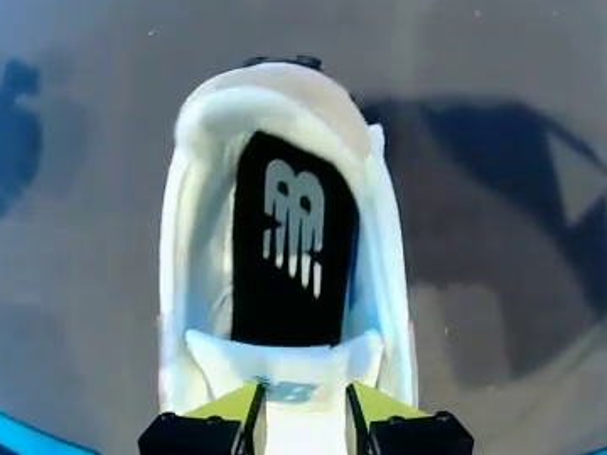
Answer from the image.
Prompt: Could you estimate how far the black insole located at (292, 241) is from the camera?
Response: 16.0 centimeters

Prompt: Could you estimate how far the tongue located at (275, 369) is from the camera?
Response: 11.3 centimeters

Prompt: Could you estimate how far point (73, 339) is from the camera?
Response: 22.8 centimeters

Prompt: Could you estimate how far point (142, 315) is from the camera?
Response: 21.8 centimeters

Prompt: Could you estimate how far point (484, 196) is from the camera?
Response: 19.0 centimeters

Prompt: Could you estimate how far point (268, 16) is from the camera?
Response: 18.8 centimeters

